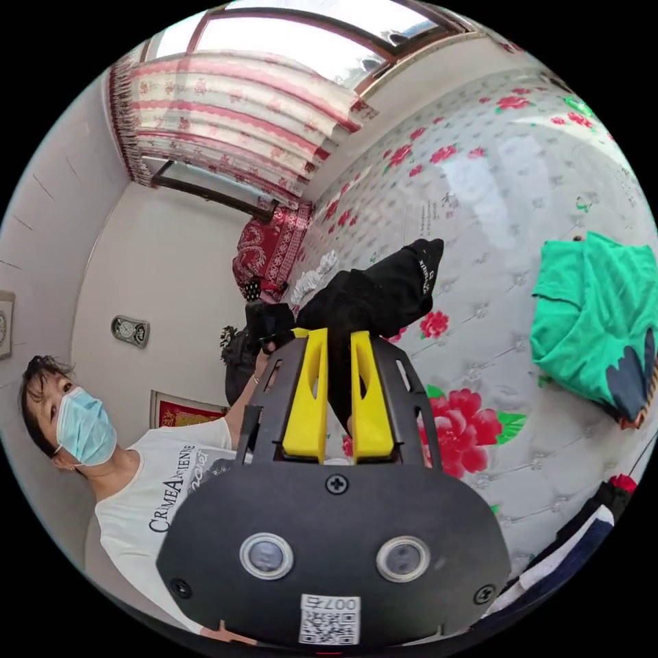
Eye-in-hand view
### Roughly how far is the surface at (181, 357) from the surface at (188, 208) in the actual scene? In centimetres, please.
Somewhere around 178.0 cm.

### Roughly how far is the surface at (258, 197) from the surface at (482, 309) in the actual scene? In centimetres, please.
Somewhere around 228.2 cm.

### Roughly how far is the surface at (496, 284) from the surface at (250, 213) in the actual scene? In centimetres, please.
Somewhere around 199.5 cm.

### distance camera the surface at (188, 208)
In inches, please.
63.1 in, roughly.

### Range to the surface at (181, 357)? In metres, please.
About 1.807 m.

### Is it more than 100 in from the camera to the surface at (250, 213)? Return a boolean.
False

